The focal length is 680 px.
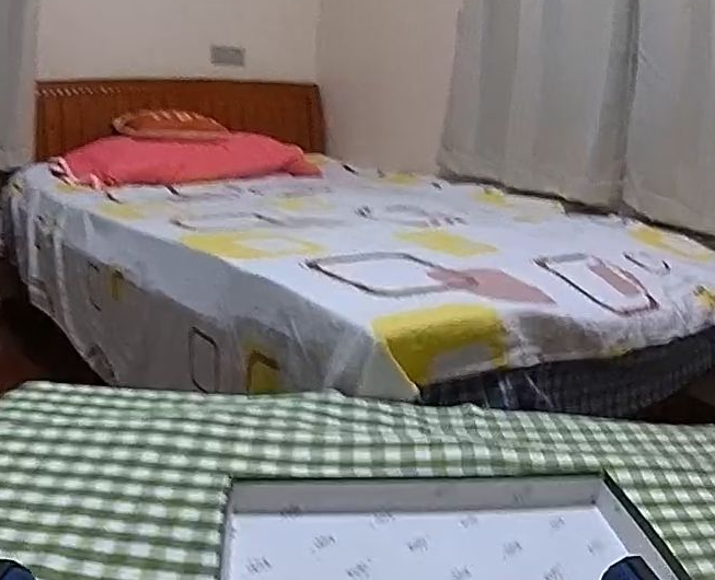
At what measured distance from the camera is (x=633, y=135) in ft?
6.44

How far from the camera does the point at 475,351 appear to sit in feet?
2.95

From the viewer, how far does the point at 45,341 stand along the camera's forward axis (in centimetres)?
226.9

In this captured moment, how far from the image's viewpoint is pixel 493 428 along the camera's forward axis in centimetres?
76.0

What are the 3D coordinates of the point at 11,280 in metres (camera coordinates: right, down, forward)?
(-1.329, -0.067, 2.370)

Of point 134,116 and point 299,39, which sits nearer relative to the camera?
point 134,116

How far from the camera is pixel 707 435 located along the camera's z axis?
773mm

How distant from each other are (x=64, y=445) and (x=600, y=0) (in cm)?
199.8

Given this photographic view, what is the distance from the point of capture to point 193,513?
1.711ft

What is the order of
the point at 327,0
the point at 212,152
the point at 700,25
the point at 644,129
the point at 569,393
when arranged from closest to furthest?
the point at 569,393
the point at 700,25
the point at 644,129
the point at 212,152
the point at 327,0

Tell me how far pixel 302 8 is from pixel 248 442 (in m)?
2.90

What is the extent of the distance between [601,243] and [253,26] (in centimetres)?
205.7

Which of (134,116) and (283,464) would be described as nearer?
(283,464)

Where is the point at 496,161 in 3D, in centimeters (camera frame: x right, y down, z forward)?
(49.6, -46.6, 235.7)

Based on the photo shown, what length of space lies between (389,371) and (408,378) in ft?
0.09

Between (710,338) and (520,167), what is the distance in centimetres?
101.1

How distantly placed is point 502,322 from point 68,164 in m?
1.88

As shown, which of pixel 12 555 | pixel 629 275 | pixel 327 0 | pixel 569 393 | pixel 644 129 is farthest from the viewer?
pixel 327 0

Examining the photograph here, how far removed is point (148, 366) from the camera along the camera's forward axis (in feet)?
4.34

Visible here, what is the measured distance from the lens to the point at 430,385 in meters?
0.86

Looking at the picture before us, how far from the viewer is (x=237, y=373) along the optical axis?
104.0cm

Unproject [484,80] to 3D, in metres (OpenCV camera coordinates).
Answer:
(0.461, -0.767, 2.346)

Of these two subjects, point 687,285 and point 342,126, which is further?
point 342,126
